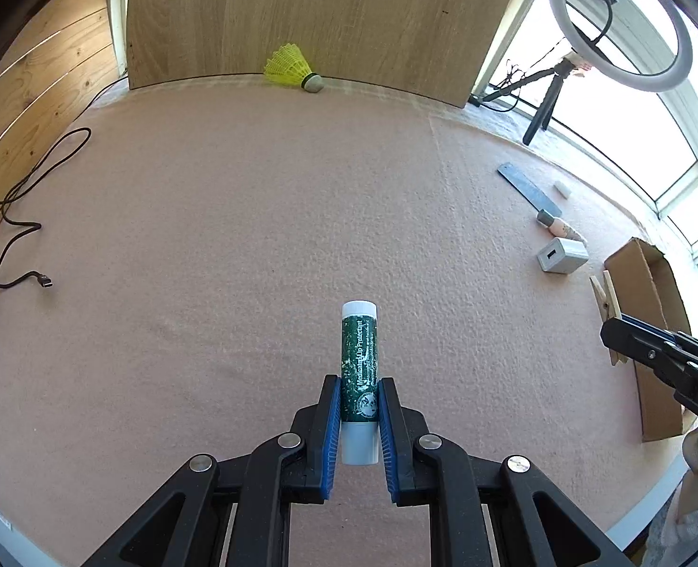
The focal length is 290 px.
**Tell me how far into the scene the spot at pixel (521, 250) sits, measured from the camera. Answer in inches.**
Approximately 9.7 inches

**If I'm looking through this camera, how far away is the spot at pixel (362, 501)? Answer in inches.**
Approximately 5.1 inches

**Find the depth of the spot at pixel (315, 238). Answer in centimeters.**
Approximately 20.6 centimeters

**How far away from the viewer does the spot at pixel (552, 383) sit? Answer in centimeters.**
Approximately 18.7 centimeters

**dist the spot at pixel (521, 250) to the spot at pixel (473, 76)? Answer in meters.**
Approximately 0.305 meters

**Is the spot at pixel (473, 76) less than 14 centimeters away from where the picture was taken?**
No

